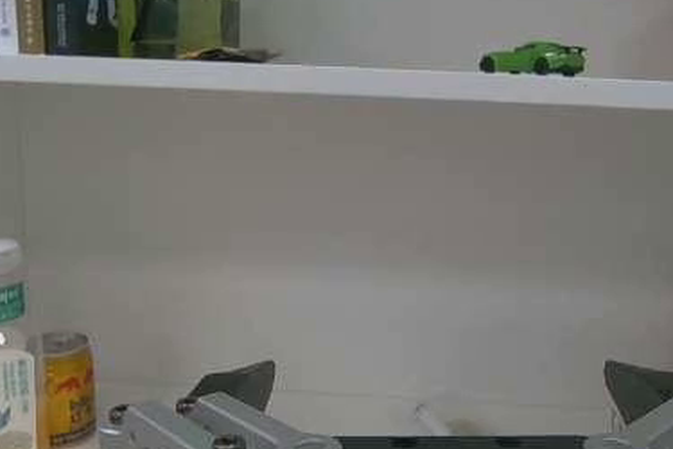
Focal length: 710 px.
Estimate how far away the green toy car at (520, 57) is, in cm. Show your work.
Actual size ~ 7.7 cm
Opposite edges: (483, 56), (586, 60)
Size in pixels = sqrt((586 - 483)**2 + (60 - 56)**2) = 103 px
Distance = focal length * actual size / size in pixels = 710 * 7.7 / 103 = 53.1 cm
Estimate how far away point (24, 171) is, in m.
0.733
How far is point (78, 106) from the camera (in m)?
0.719
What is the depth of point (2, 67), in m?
0.472
